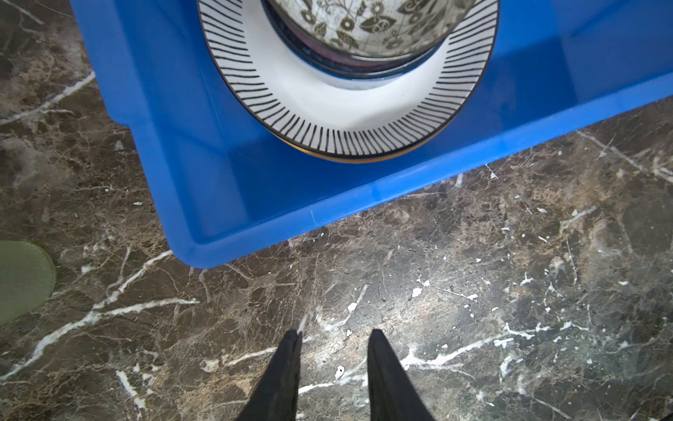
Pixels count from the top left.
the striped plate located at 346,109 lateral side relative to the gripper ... right
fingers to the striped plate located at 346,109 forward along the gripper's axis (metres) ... 0.134
